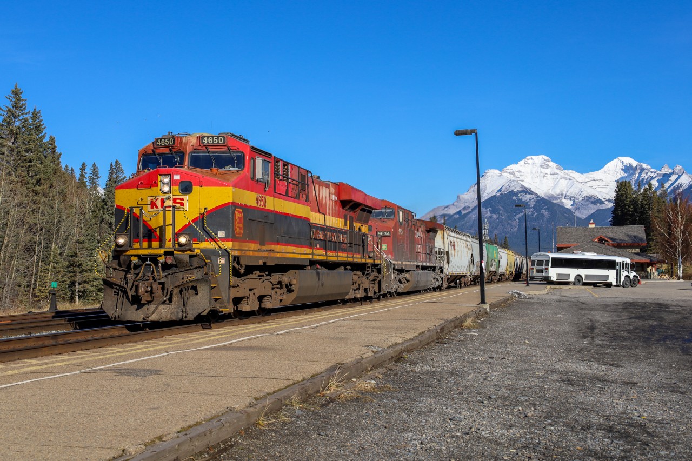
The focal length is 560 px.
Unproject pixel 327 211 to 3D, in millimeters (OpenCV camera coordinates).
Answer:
(-602, -628, 17922)

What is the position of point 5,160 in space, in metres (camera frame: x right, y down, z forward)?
(-29.92, -6.18, 48.84)

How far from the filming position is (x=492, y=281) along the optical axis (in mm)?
52656

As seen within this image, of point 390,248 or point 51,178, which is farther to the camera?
point 51,178

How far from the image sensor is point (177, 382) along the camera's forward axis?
6242mm

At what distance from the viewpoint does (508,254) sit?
59.9 metres

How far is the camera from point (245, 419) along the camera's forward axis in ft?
16.3

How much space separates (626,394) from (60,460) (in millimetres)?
6529

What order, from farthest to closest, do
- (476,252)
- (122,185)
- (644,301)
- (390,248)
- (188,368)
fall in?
(476,252)
(644,301)
(390,248)
(122,185)
(188,368)

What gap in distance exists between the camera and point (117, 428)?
14.6ft

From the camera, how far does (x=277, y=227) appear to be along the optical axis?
13.9m

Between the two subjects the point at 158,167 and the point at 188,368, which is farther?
the point at 158,167

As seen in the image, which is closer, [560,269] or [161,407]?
[161,407]

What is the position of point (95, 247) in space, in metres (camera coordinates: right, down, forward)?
(-23.43, 1.57, 51.94)

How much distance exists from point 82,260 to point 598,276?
44249mm

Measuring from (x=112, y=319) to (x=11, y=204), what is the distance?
116 feet

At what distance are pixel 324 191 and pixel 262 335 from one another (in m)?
8.22

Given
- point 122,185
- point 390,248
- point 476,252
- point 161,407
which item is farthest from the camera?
point 476,252

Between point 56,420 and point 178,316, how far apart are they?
6.23 metres

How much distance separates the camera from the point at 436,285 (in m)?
31.7

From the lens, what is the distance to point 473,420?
5.69 m

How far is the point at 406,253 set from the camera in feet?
85.3

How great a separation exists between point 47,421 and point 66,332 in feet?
23.8
